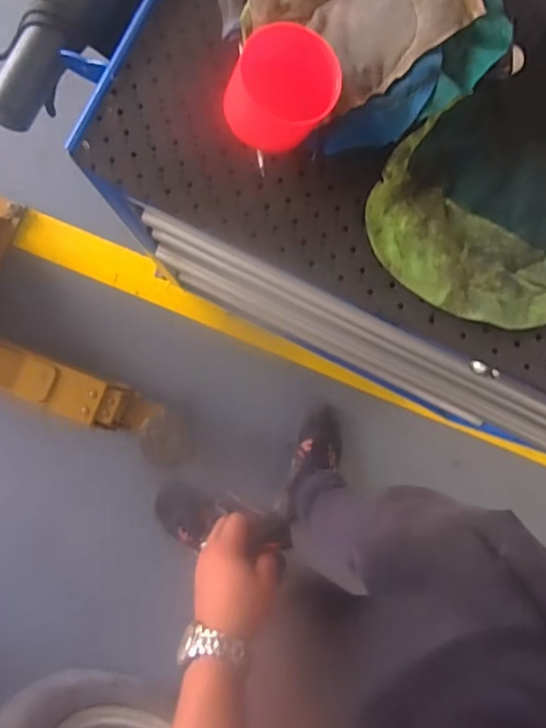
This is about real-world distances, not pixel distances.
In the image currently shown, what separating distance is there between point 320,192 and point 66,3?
9.93 inches

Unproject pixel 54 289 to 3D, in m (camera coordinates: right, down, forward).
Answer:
(-0.545, -0.188, 1.269)

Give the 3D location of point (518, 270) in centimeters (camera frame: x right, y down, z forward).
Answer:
(16.3, -6.6, 36.9)

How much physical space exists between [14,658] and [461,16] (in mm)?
1533

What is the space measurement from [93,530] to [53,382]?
401 mm

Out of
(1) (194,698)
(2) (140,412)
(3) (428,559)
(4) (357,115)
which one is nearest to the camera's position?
(4) (357,115)

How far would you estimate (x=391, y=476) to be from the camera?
4.327ft

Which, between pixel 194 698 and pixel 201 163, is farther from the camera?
pixel 194 698

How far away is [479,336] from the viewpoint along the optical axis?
37.5 cm

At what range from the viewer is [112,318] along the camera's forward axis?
1299 millimetres

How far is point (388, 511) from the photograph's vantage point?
878 millimetres

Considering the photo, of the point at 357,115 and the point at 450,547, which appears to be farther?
the point at 450,547

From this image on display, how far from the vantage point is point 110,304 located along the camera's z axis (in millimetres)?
1292

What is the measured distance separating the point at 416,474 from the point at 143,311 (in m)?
0.750

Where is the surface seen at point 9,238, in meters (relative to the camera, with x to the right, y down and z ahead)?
(-0.653, -0.313, 1.233)

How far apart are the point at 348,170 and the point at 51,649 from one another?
1353 millimetres

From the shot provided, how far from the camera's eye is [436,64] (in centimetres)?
32.4

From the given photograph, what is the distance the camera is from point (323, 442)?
1.282 m

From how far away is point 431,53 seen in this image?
0.323 metres

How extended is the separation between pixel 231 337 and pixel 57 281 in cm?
45.4

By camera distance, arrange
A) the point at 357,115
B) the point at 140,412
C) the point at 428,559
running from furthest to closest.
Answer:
the point at 140,412
the point at 428,559
the point at 357,115

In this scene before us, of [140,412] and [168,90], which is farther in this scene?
[140,412]

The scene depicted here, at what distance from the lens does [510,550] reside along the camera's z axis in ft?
2.087
